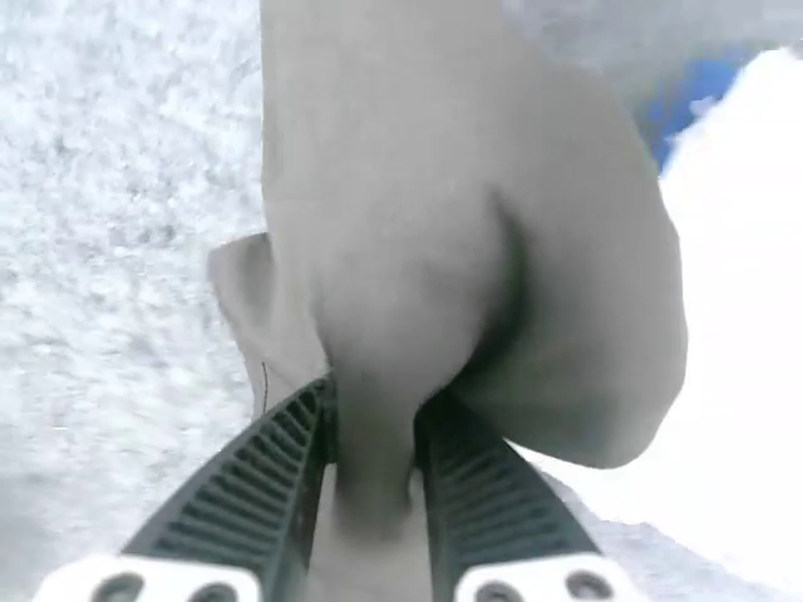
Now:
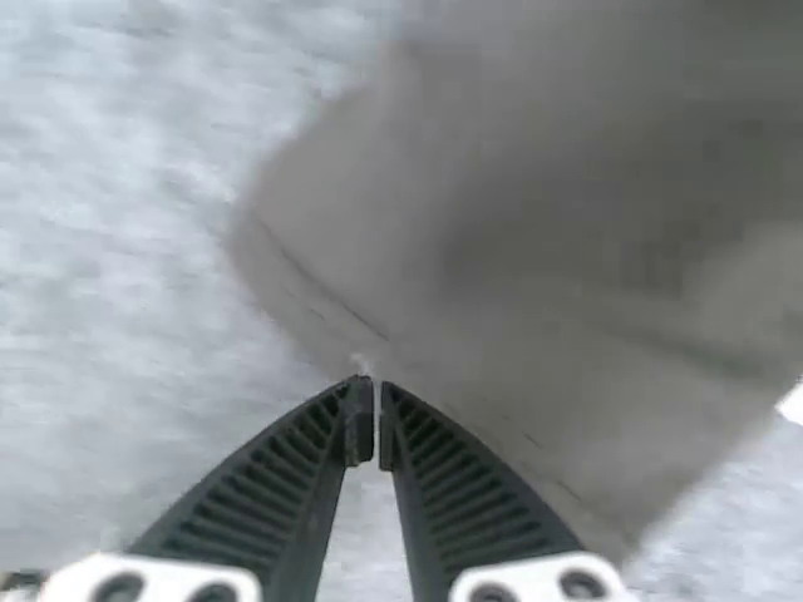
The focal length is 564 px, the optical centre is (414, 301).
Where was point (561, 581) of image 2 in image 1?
on the gripper
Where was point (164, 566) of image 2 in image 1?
on the gripper
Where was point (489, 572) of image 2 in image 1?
on the gripper
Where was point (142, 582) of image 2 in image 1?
on the gripper
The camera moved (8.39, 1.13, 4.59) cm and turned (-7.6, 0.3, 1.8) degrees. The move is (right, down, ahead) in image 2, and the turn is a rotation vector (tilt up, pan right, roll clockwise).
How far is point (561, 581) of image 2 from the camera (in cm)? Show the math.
Same point in image 1: it moves with the camera, so can't triangulate
Depth ≈ 7.5 cm
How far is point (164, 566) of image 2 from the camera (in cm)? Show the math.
Same point in image 1: it moves with the camera, so can't triangulate
Depth ≈ 7.3 cm
